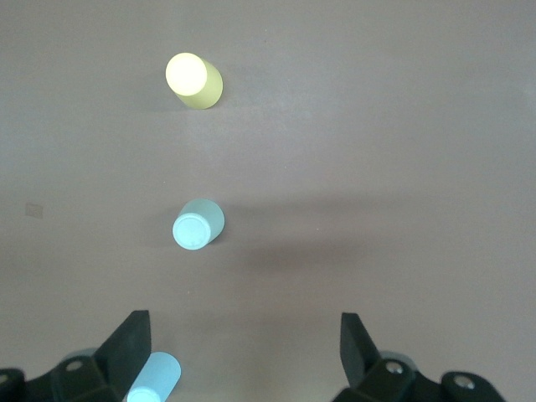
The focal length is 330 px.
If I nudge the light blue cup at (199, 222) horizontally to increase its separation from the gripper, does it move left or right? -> left
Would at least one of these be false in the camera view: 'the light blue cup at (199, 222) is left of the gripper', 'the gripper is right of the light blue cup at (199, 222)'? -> no
